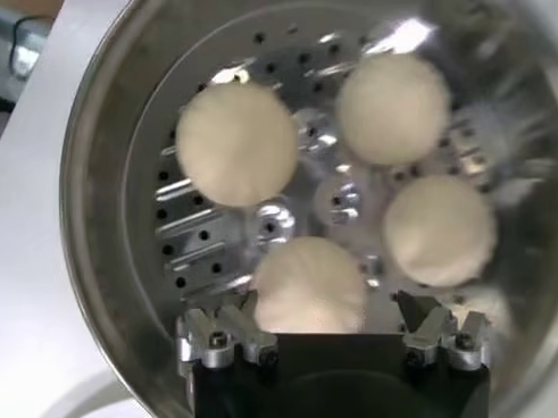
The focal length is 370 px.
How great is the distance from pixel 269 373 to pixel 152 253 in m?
0.134

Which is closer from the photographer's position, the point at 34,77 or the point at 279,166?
the point at 279,166

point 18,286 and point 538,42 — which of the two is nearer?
point 538,42

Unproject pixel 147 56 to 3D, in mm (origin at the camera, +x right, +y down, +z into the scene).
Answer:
(-73, -85, 214)

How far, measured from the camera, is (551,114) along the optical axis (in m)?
0.215

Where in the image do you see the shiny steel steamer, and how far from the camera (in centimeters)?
(102,261), 20.4 centimeters

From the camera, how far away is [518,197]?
0.803 ft

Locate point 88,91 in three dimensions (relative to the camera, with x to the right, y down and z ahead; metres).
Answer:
(-0.089, -0.055, 0.183)

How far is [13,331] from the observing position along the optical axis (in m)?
0.375

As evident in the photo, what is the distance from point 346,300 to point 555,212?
0.472 ft

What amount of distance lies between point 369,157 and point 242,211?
0.094 m

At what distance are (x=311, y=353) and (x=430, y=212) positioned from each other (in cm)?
12.6

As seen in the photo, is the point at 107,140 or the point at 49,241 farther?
the point at 49,241

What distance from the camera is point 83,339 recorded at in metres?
0.380

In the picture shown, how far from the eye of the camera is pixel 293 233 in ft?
0.846

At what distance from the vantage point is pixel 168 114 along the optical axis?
249 millimetres

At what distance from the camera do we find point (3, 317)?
375 millimetres

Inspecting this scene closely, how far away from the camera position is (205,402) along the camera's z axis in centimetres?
12.9
